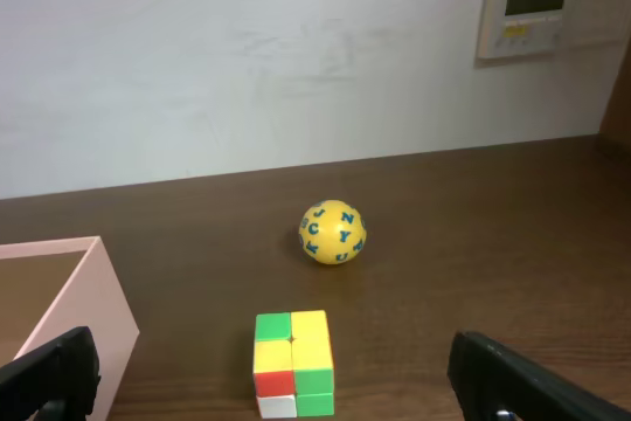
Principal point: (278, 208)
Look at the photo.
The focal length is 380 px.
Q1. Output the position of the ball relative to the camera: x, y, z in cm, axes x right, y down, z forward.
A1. 5.1, 1.6, 35.6

